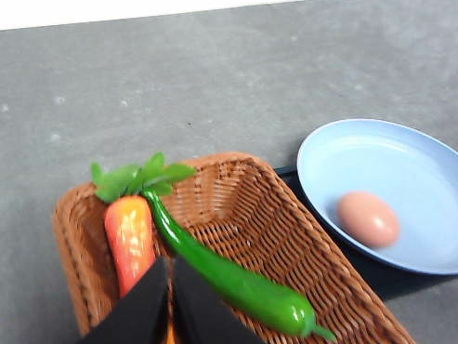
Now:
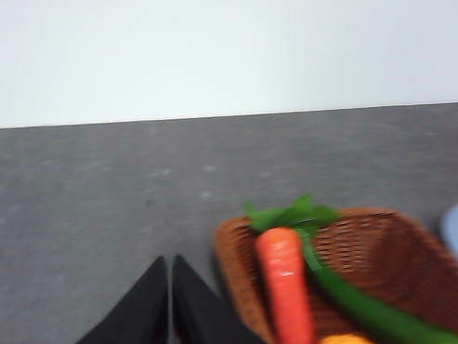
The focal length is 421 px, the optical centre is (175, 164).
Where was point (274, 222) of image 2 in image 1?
[124, 190]
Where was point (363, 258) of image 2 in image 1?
[219, 206]
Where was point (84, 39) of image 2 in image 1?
out of view
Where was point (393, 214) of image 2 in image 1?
[250, 159]
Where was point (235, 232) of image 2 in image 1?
[80, 204]
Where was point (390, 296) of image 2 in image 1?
[245, 244]
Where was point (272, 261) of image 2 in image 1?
[120, 240]
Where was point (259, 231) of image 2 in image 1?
[107, 202]
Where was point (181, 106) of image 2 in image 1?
[21, 13]
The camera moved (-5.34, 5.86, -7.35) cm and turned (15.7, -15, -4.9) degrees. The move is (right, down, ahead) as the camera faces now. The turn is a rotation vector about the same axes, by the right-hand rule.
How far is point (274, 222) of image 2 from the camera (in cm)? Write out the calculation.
Same point in image 1: (124, 190)
Lens distortion: small
Without the rotation = (124, 190) rotated by (-15.7, 15, 4.9) degrees = (228, 312)
Disparity in y = 312 − 222 = 90 px
Pixels from centre = 312 − 164 = 148 px
Depth = (focal length × move down − pixels from centre × move ahead) / disparity = (421 × 5.86 − 148 × (-7.35)) / 90 = (2467.06 − (-1087.8)) / 90 = 3554.86 / 90 = 39.5 cm
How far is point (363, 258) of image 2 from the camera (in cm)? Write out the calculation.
Same point in image 1: (219, 206)
Lens distortion: small
Without the rotation = (219, 206) rotated by (-15.7, 15, 4.9) degrees = (335, 346)
Disparity in y = 346 − 258 = 88 px
Pixels from centre = 346 − 164 = 182 px
Depth = (focal length × move down − pixels from centre × move ahead) / disparity = (421 × 5.86 − 182 × (-7.35)) / 88 = (2467.06 − (-1337.7)) / 88 = 3804.76 / 88 = 43.2 cm
